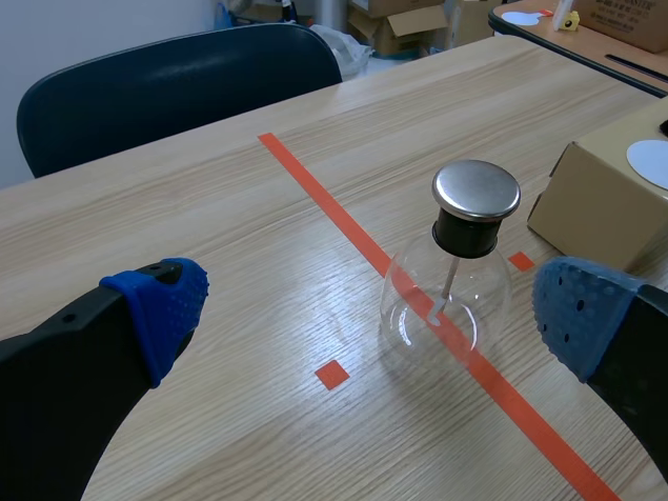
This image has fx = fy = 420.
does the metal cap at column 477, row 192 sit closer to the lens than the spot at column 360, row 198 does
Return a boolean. true
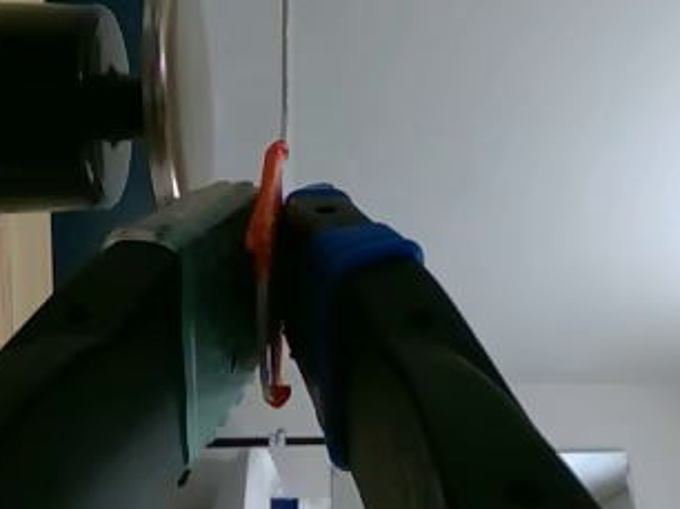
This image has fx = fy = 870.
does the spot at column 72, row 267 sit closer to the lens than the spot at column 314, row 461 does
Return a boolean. true
